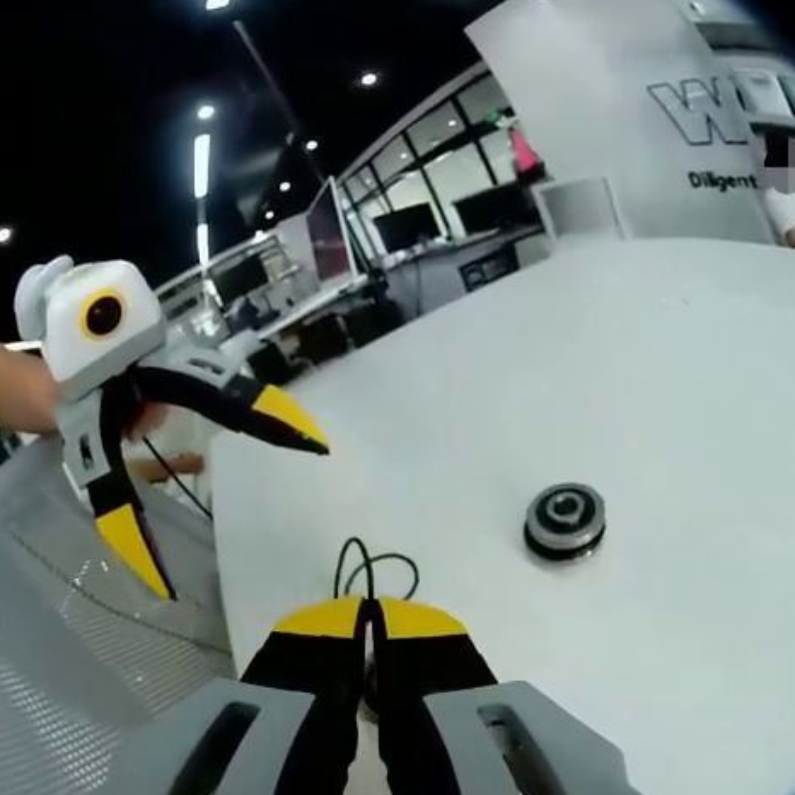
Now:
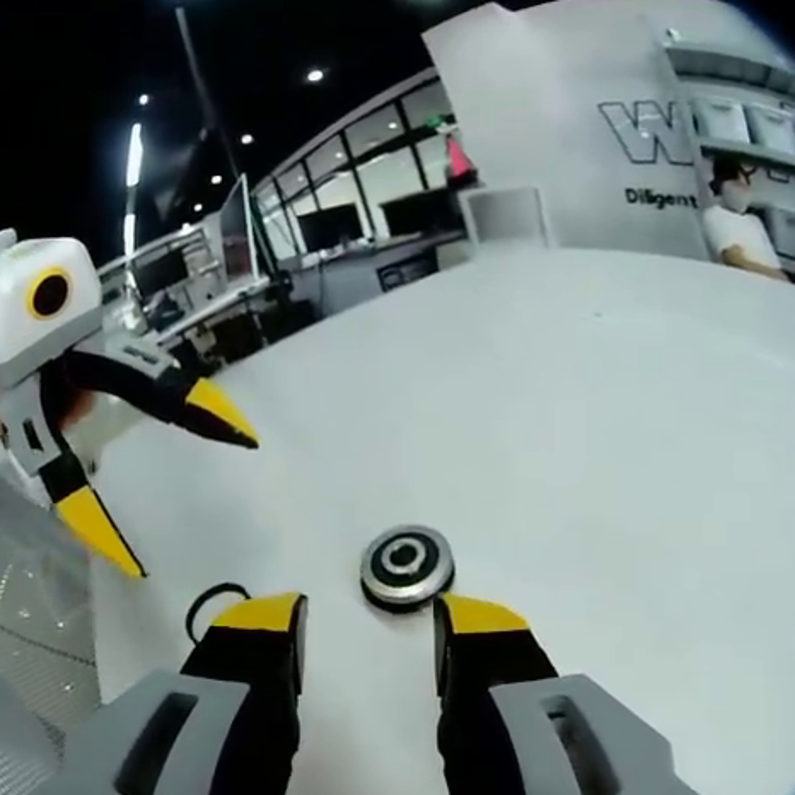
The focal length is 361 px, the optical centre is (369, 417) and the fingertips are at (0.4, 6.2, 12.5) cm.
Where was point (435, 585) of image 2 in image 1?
[590, 535]
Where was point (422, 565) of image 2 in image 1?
[581, 516]
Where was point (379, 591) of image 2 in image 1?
[545, 538]
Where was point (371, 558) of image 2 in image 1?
[535, 510]
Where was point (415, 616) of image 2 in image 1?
[572, 563]
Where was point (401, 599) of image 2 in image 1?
[565, 545]
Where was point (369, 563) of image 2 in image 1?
[534, 514]
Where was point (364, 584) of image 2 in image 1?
[528, 533]
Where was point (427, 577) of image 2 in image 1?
[584, 527]
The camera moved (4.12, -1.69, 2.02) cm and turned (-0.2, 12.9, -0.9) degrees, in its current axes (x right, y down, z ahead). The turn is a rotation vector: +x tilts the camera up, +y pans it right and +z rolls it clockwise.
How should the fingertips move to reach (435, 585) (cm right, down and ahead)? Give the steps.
Same point in image 1: (590, 535)
Lens distortion: noticeable, but triangulation still works here
Without the rotation = (590, 535) rotated by (0.2, -12.9, 0.9) degrees = (489, 524)
Parallax in y = 524 - 585 = -61 px
Pixels from centre = 524 - 417 = 107 px
Depth = (focal length × move down - pixels from centre × move ahead) / parallax = (361 × (-1.69) - 107 × 2.02) / (-61) = (-610.09 - 216.14) / (-61) = -826.23 / (-61) = 13.5 cm
Right of the camera ≈ 2.7 cm
Down from the camera ≈ 6.9 cm
From the fingertips = (right, down, depth) - fingertips = (2.7, 6.9, 13.5) - (0.4, 6.2, 12.5) = (2.3, 0.7, 1.0) cm
Between the fingers? maybe
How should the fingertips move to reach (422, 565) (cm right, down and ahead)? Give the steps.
Same point in image 1: (581, 516)
Lens distortion: too large to triangulate
Depth ≈ 14.3 cm
Right of the camera ≈ 2.2 cm
Down from the camera ≈ 6.3 cm
From the fingertips = (right, down, depth) - fingertips = (2.2, 6.3, 14.3) - (0.4, 6.2, 12.5) = (1.8, 0.1, 1.8) cm
Between the fingers? no
